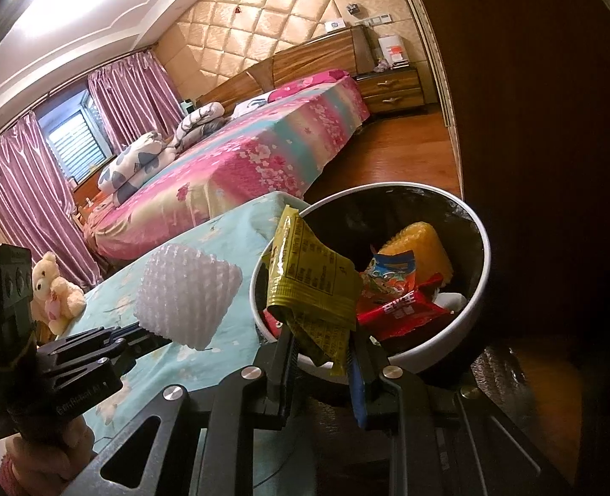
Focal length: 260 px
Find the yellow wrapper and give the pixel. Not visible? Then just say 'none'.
(313, 287)
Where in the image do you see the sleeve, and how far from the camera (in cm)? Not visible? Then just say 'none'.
(186, 296), 15.3 cm
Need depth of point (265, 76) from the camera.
Looks like 227.2 cm.
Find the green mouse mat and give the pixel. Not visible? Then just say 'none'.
none
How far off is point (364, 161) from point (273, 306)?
Roughly 159.7 cm.
